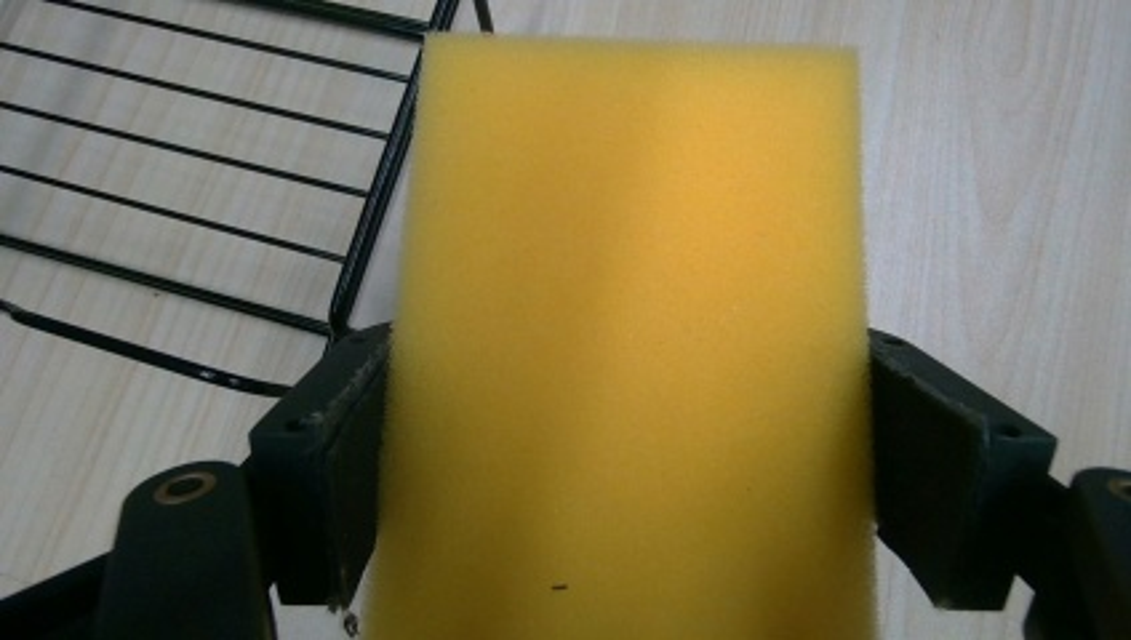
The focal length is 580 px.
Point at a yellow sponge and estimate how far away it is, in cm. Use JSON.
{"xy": [625, 476], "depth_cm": 7.8}
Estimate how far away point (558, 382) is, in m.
0.080
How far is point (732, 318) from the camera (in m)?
0.081
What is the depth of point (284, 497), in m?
0.066
